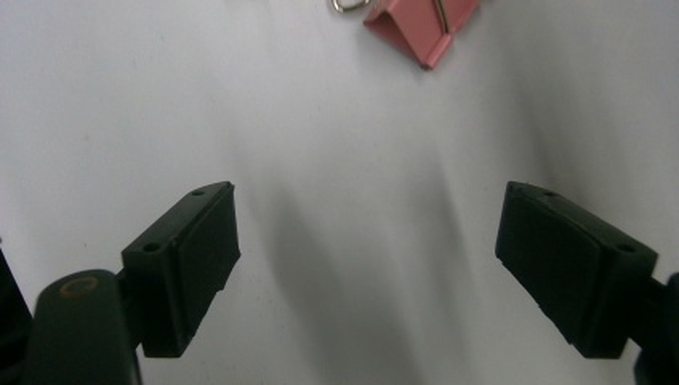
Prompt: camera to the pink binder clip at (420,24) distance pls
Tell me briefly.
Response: About 10cm from the camera.

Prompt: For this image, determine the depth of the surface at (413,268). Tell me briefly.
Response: 12cm or so.

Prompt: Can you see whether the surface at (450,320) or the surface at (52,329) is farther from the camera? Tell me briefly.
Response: I think the surface at (450,320).

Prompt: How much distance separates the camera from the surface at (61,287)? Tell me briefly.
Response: It's about 6cm away.

